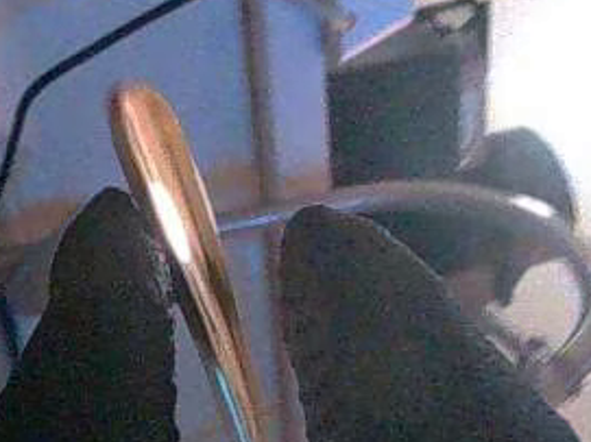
How far away does the surface at [587, 332] sit from the point where this was shot? Tell me briefly. The depth of the surface at [587, 332] is 43.7 cm.
How far away does the surface at [343, 295] sit from the point where this was shot? Tell me briefly. The depth of the surface at [343, 295] is 8.5 cm.
How far away does the surface at [365, 353] sit from the point where this was shot? Tell me briefly. The depth of the surface at [365, 353] is 7.9 cm.
How far away does the surface at [454, 371] sit from the point where this was shot? Tell me briefly. The depth of the surface at [454, 371] is 7.6 cm.
How far away does the surface at [288, 255] sit from the point where this was shot? Tell me briefly. The depth of the surface at [288, 255] is 9.7 cm.
How far away does the surface at [46, 25] sit from the point where this was shot? Tell me briefly. The depth of the surface at [46, 25] is 47.4 cm.
